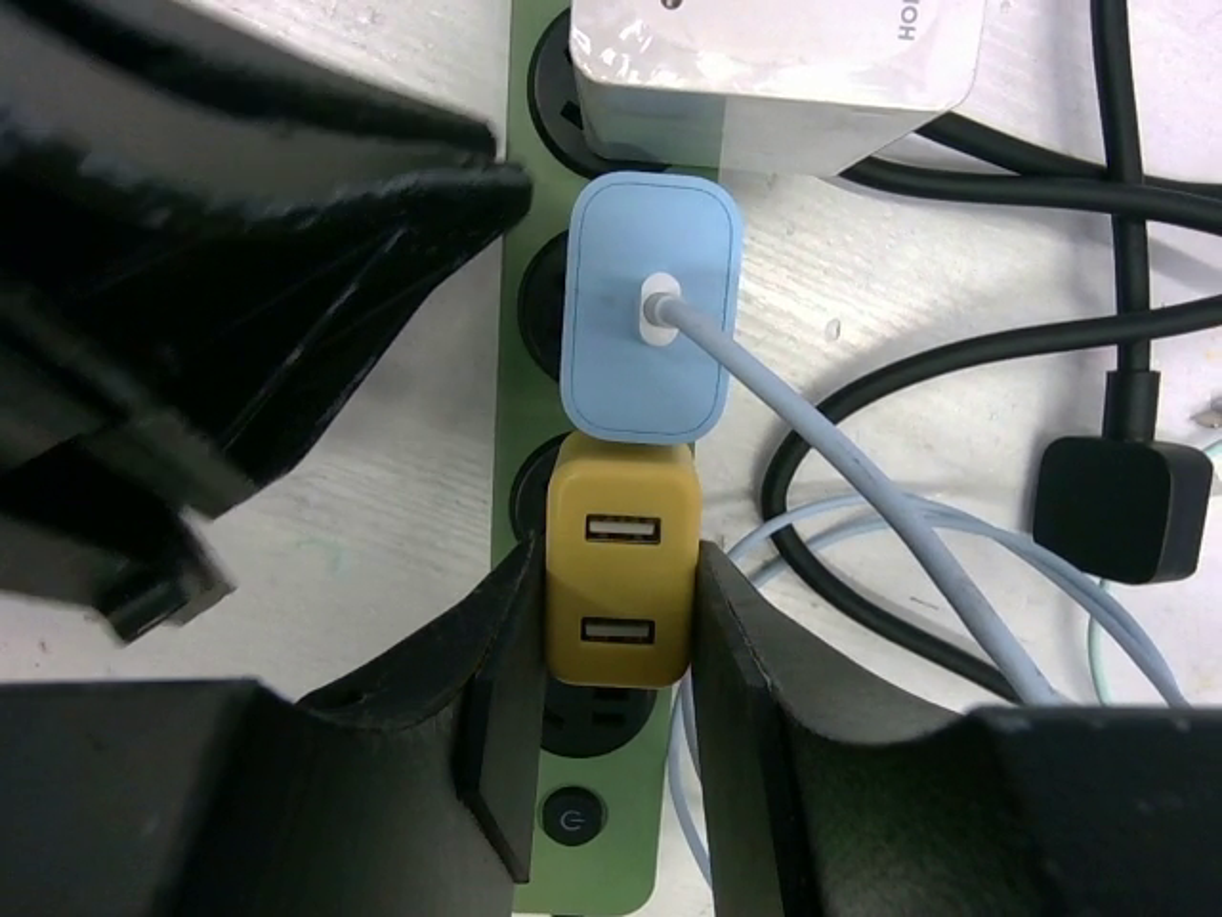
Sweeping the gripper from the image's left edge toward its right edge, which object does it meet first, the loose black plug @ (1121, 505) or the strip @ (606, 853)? the strip
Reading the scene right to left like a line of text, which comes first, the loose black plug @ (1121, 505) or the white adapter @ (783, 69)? the loose black plug
